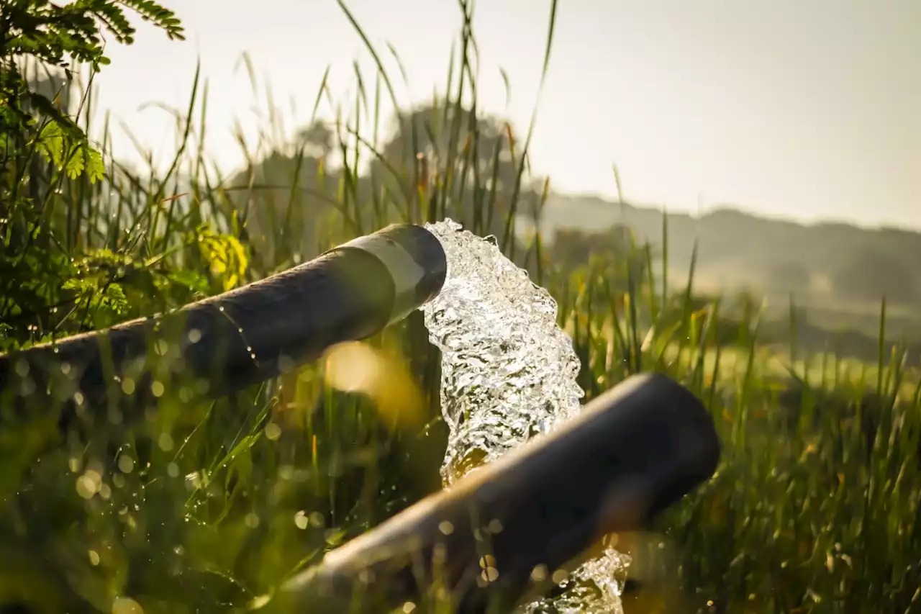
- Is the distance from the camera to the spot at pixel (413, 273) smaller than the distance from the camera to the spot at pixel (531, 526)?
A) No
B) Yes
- A
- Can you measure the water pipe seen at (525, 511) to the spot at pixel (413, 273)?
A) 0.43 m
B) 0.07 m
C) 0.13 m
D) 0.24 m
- A
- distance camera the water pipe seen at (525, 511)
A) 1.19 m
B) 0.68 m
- A
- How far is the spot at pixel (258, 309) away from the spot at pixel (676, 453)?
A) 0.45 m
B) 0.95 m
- A
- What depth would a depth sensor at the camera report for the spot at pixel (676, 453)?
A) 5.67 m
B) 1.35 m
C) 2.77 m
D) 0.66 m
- B
